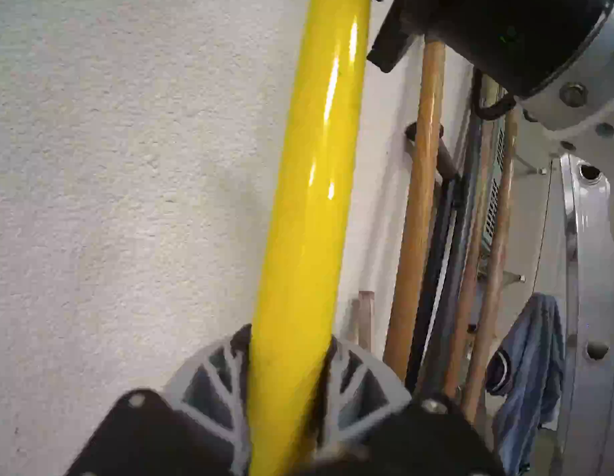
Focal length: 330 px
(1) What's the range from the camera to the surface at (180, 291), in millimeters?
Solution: 255 mm
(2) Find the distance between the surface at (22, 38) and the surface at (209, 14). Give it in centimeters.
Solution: 14 cm
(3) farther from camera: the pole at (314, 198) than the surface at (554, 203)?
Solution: No
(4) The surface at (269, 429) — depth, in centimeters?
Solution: 10 cm
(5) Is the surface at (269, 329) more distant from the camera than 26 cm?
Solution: No
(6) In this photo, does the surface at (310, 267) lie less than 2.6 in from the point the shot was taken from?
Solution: No
